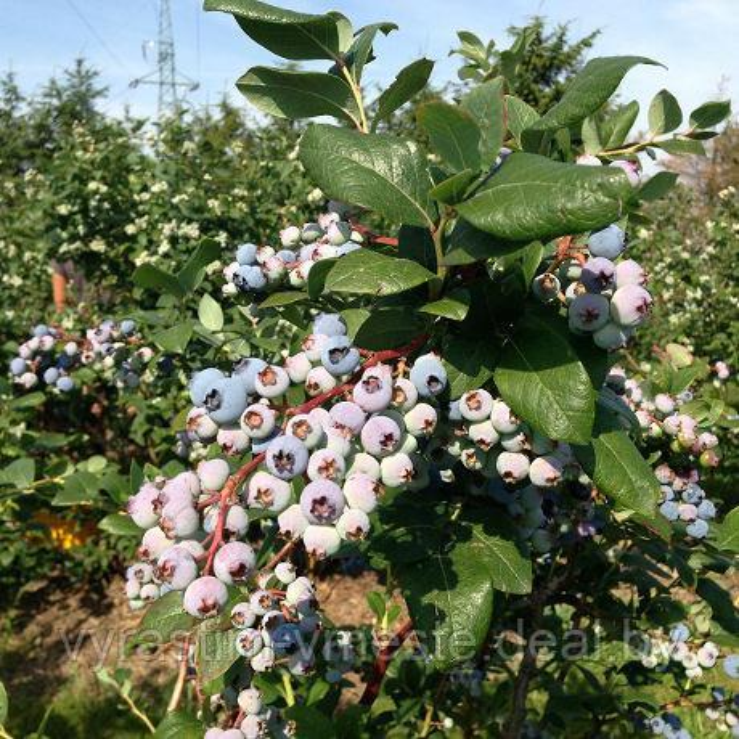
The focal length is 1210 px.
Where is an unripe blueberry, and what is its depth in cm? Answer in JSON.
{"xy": [322, 502], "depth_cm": 39.8}
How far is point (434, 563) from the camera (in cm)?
47.2
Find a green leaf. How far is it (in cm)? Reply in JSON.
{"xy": [547, 200], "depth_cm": 35.5}
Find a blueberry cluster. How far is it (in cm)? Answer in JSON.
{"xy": [323, 431], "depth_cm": 40.8}
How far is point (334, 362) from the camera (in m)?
0.416
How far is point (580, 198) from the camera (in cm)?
34.9
